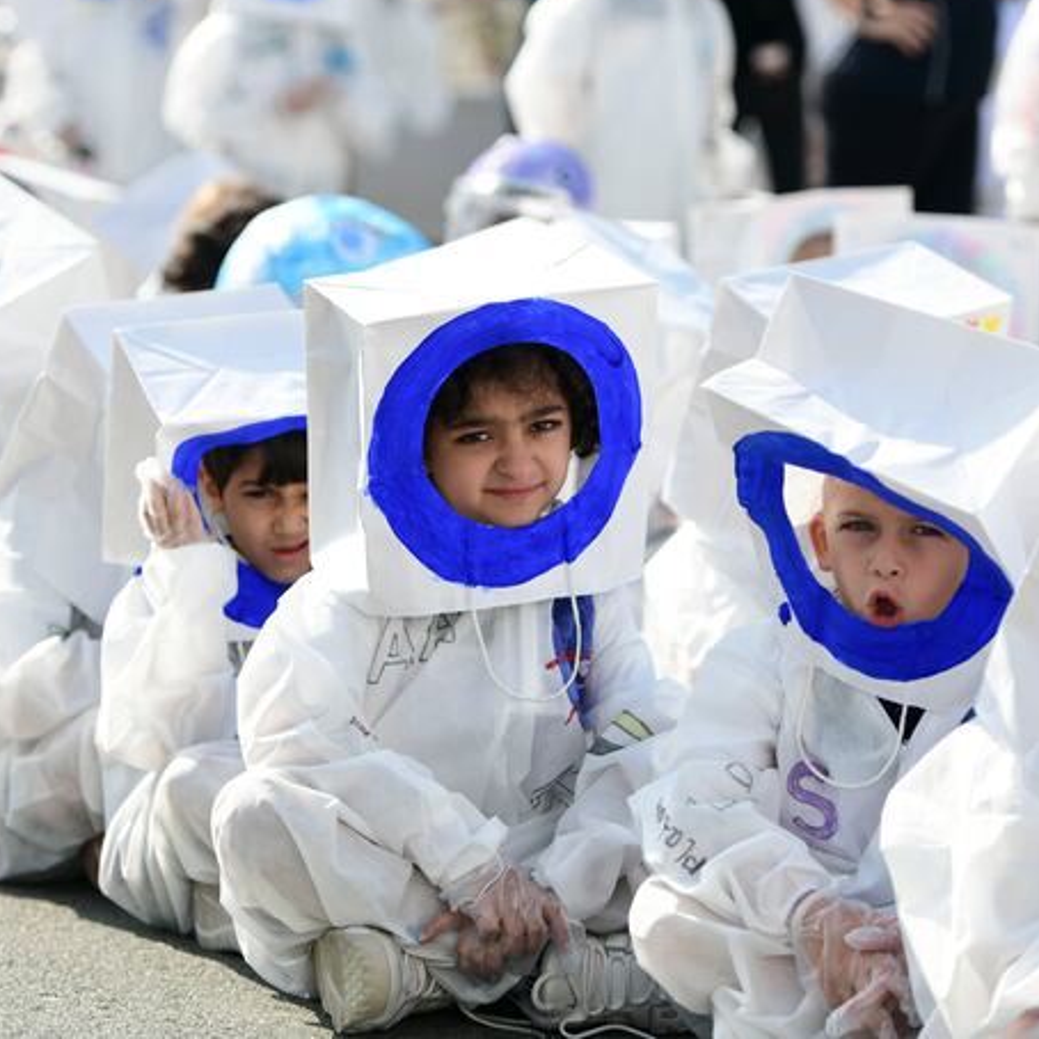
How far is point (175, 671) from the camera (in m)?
4.520
